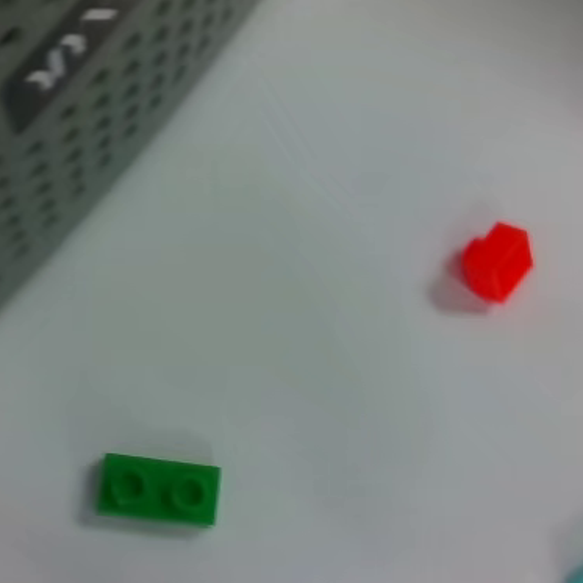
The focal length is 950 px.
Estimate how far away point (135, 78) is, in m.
0.213
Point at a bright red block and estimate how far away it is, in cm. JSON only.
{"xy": [496, 261], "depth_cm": 26.0}
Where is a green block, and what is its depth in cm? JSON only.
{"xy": [141, 488], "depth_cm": 24.6}
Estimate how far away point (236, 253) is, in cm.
27.0
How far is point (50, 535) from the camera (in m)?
0.251
